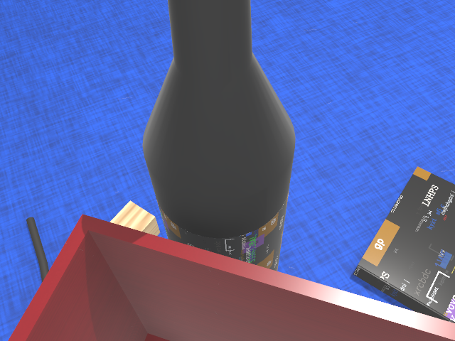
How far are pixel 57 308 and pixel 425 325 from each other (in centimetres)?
16.0

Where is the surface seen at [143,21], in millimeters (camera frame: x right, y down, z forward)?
(-106, -188, 585)

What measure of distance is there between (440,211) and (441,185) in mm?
27

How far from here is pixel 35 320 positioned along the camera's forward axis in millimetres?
196

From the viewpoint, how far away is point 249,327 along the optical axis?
260 mm

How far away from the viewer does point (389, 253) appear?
0.372 metres

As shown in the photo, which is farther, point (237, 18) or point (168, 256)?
point (168, 256)

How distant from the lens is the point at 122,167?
453mm

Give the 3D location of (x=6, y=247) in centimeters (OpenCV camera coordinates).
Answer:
(-19.4, 6.8, 40.6)

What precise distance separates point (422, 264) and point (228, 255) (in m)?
0.192

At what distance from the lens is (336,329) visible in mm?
219

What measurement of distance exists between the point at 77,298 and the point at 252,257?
0.316 ft

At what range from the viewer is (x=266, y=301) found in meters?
0.219

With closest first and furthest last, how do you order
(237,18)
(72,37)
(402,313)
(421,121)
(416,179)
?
(237,18) < (402,313) < (416,179) < (421,121) < (72,37)

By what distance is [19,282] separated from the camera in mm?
386

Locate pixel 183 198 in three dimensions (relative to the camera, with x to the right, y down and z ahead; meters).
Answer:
(-0.020, 0.013, 0.213)

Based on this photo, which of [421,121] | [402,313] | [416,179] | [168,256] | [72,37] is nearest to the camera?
[402,313]

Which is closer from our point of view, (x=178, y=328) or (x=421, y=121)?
(x=178, y=328)

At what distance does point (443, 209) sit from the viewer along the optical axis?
1.295ft

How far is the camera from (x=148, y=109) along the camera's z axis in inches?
19.57

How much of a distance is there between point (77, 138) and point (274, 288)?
13.19 inches

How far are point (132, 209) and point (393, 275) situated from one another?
0.218 m

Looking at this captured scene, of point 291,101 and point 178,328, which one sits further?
point 291,101
